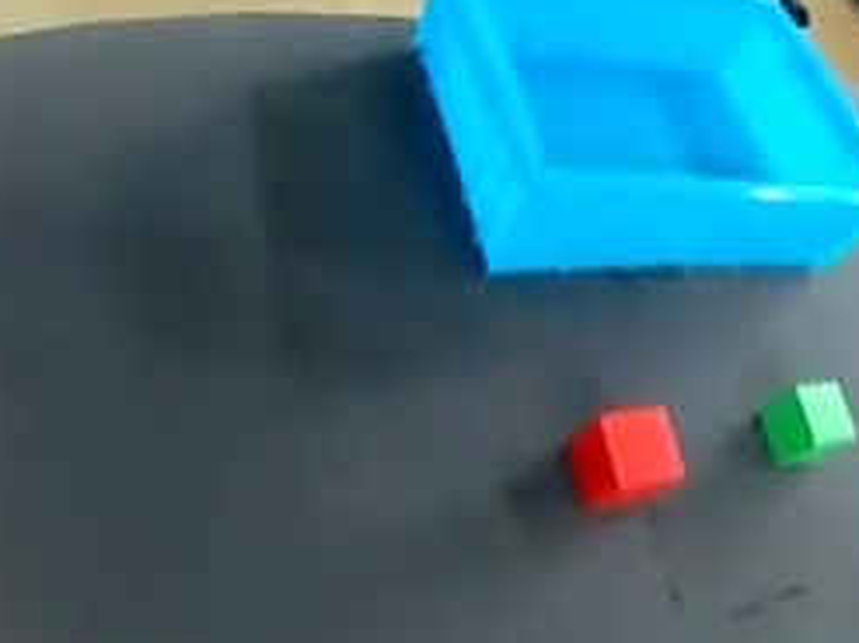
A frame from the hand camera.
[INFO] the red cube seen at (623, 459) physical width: 41 millimeters
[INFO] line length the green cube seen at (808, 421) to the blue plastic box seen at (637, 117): 199 millimeters
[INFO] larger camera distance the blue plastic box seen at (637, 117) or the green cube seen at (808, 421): the blue plastic box
